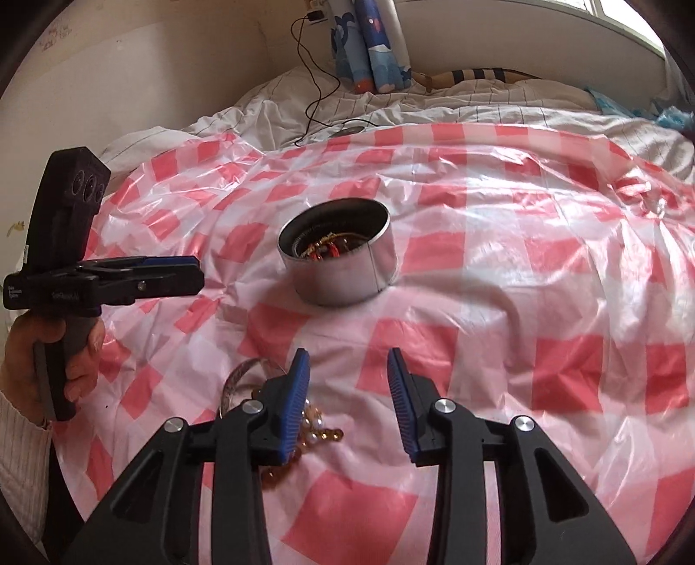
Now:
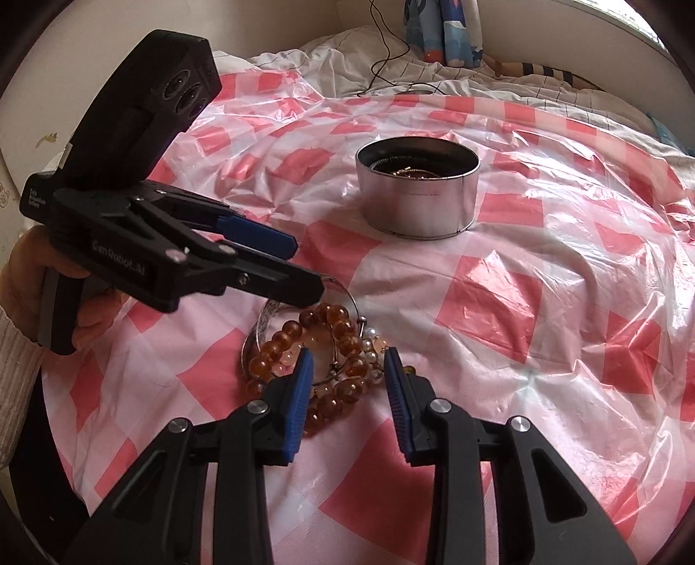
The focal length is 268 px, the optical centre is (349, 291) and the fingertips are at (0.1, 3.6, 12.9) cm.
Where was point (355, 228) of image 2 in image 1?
[289, 306]
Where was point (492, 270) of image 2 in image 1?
[407, 328]
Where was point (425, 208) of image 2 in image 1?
[342, 281]
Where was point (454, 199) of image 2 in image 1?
[369, 264]
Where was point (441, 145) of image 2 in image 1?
[358, 205]
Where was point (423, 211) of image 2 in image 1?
[341, 284]
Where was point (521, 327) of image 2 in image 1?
[437, 377]
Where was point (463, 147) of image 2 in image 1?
[379, 202]
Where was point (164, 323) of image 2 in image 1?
[151, 409]
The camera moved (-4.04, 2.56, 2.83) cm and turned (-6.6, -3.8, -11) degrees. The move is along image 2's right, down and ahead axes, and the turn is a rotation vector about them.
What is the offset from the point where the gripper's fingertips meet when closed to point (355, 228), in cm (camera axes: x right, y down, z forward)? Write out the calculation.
Match in image 1: (289, 306)
Lens distortion: small
Corrected for the turn = (289, 306) rotated by (6.6, 3.8, 11) degrees = (308, 265)
Parallax in x = 308 - 355 = -47 px
Pixels from centre = 308 - 349 = -41 px
Depth = (focal length * move right - pixels from centre * move ahead) / parallax = (268 * (-4.04) - (-41) * 2.83) / (-47) = (-1082.72 - (-116.03)) / (-47) = -966.69 / (-47) = 20.6 cm
Right of the camera = (x - centre x) * depth / focal length = (355 - 349) * 20.6 / 268 = 0.5 cm
Down from the camera = (y - centre y) * depth / focal length = (228 - 291) * 20.6 / 268 = -4.8 cm
Offset = (right, down, depth) - fingertips = (0.5, -4.8, 20.6) - (0.1, 3.6, 12.9) = (0.4, -8.4, 7.7) cm
If I closed now, would that point be between the fingertips? no
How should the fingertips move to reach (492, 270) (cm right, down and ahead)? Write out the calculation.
Match in image 1: (407, 328)
Lens distortion: too large to triangulate
Estimated depth ≈ 14.6 cm
Right of the camera ≈ 8.7 cm
Down from the camera ≈ -1.3 cm
Offset = (right, down, depth) - fingertips = (8.7, -1.3, 14.6) - (0.1, 3.6, 12.9) = (8.6, -4.9, 1.7) cm
If I closed now, would that point be between the fingertips? no
